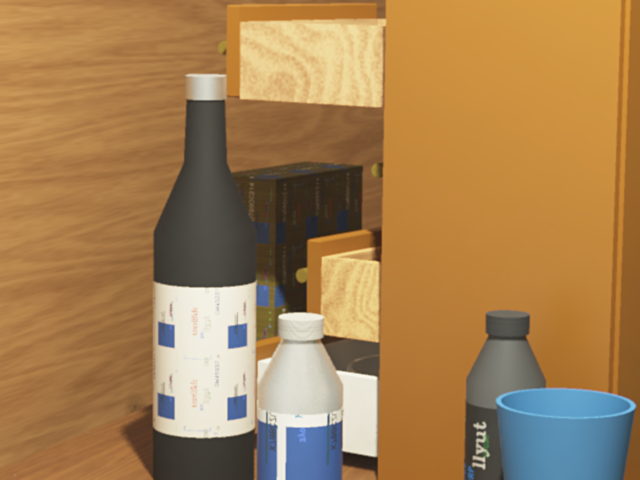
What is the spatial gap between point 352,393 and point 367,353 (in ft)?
0.542

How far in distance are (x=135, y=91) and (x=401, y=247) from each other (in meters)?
0.409

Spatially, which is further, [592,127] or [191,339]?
[191,339]

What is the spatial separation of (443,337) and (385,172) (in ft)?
0.417

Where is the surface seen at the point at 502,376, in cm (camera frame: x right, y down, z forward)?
(12.2, 9.1, 133.0)

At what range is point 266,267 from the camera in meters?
1.700

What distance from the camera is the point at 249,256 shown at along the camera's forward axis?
145.1cm

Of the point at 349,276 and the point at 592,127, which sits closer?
the point at 592,127

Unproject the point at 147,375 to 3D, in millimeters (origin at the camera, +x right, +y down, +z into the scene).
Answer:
(-158, 124, 1816)

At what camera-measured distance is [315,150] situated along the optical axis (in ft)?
7.066

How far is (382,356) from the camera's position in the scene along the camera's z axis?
4.804 feet

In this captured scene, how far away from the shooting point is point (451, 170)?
141.4 cm

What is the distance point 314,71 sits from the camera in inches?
59.10

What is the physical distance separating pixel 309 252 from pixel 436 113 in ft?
0.556

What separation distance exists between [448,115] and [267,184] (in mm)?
314

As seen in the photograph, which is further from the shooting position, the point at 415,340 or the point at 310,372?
the point at 415,340

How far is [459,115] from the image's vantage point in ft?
4.610

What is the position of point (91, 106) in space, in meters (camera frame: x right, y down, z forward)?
(-0.194, -0.113, 1.688)

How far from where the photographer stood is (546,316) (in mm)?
1382

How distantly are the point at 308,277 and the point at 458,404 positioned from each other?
0.168 m

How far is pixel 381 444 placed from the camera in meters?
1.473
